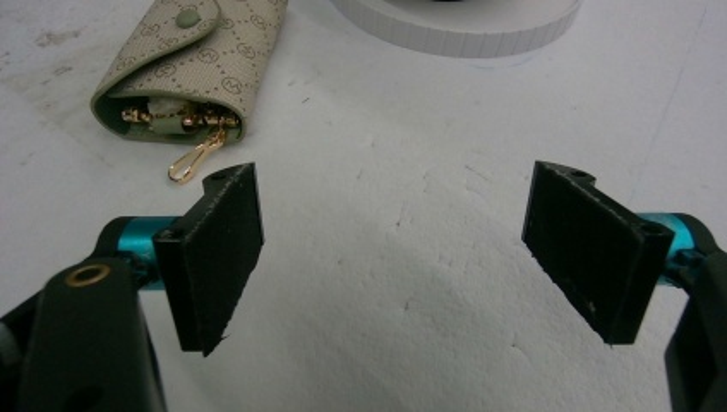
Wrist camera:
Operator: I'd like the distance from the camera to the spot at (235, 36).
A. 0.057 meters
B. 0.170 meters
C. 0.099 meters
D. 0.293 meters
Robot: B.
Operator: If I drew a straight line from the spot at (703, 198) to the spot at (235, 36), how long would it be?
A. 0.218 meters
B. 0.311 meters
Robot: A.
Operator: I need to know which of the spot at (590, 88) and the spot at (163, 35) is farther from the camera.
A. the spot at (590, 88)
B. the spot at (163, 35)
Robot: A.
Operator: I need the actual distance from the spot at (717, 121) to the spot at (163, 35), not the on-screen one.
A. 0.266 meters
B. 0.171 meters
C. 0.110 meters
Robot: A.
